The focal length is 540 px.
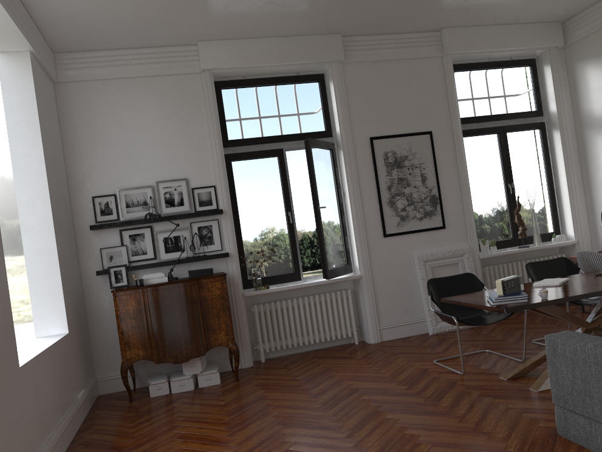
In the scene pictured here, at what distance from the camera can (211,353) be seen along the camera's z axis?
6.49 meters

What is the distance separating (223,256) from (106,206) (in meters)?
1.48

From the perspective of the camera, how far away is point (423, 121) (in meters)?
7.26

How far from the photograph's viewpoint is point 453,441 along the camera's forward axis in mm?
3553

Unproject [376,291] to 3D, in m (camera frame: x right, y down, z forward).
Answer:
(0.98, 0.86, 6.99)

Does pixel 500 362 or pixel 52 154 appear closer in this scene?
pixel 500 362

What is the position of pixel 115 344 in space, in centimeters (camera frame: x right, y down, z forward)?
(-217, 139, 626)

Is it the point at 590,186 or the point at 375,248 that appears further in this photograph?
the point at 590,186

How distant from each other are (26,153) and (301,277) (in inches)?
138

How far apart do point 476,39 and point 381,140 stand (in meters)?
1.94

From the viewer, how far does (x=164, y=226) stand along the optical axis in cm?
645

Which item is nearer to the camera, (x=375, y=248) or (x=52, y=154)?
(x=52, y=154)

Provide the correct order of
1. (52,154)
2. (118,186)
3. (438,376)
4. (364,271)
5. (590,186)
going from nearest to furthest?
(438,376)
(52,154)
(118,186)
(364,271)
(590,186)

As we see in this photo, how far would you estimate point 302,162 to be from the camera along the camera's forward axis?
1032cm

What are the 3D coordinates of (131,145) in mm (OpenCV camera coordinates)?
(-2013, -955, 6417)

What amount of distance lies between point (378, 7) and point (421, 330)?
405 centimetres

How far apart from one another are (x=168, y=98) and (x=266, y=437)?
166 inches

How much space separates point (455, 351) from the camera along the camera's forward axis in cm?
593

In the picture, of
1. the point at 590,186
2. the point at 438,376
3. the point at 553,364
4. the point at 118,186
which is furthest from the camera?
the point at 590,186

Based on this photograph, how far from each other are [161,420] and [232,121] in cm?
378

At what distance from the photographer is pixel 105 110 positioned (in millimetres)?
6374

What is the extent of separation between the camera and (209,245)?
6528 millimetres

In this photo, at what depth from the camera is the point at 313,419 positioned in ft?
14.3
